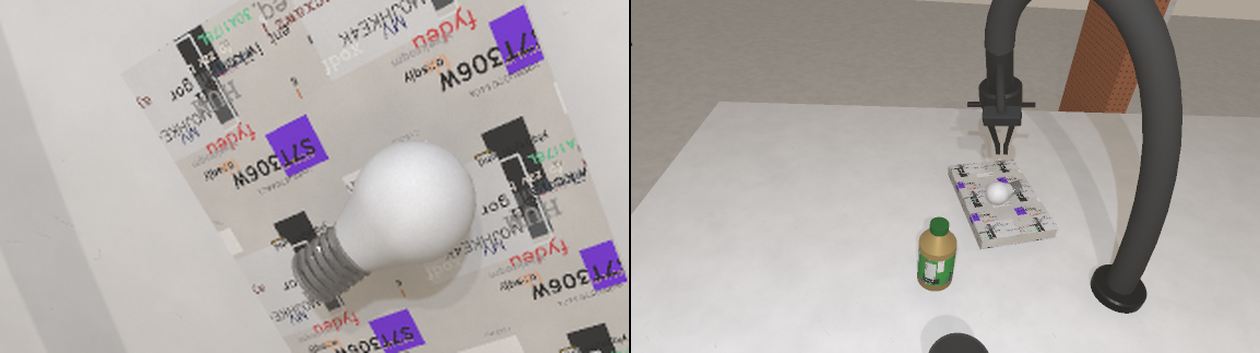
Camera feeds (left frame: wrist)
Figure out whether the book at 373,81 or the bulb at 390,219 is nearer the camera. the bulb
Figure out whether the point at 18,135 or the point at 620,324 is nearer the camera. the point at 620,324
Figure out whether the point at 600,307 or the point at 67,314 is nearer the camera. the point at 600,307
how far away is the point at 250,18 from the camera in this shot about 23.7cm
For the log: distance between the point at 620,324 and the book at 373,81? about 15.0cm
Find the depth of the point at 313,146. about 24.7cm
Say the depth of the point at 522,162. about 22.6cm
